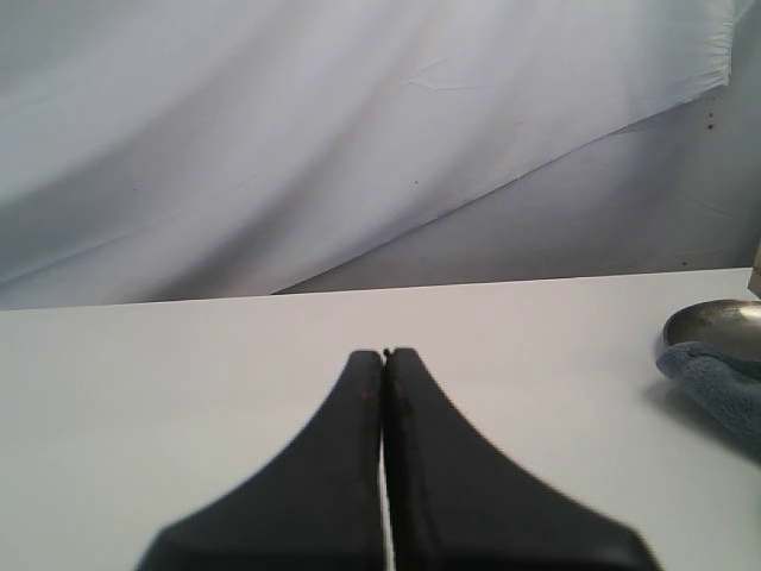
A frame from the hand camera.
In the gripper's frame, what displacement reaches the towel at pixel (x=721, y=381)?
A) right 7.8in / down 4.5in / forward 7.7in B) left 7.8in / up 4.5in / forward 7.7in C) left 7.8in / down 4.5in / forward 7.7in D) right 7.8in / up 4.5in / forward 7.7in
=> A
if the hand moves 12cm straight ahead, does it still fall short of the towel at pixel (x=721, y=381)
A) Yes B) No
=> A
